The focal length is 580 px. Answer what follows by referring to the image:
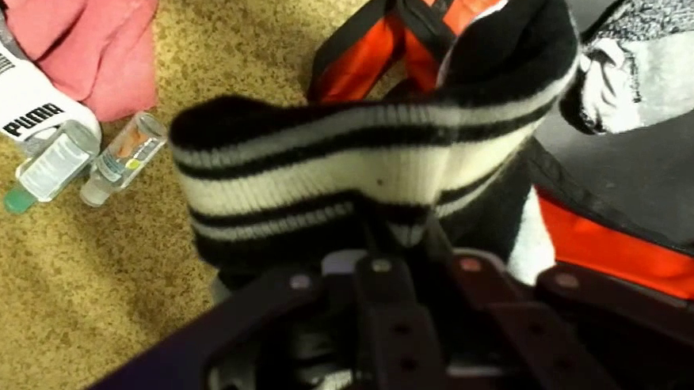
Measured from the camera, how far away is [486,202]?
6.55 inches

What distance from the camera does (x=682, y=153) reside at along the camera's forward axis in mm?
486

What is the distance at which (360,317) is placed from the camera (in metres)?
0.11

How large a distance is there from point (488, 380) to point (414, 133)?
0.05 m

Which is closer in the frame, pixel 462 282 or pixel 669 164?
pixel 462 282

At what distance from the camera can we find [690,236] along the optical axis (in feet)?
1.68

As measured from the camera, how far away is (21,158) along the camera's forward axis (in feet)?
1.71

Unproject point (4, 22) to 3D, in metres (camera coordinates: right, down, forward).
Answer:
(-0.259, -0.131, 0.416)

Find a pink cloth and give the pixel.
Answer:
(88,1)

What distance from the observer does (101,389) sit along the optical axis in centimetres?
8.7

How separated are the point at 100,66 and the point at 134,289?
0.22m

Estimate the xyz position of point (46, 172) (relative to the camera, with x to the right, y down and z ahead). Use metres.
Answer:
(-0.266, -0.020, 0.491)

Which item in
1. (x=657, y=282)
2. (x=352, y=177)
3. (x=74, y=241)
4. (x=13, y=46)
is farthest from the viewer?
(x=74, y=241)

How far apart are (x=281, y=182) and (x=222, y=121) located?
0.02 m

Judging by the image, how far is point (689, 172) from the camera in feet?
1.61

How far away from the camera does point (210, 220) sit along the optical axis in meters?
0.15

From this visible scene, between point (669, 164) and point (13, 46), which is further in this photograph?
point (669, 164)
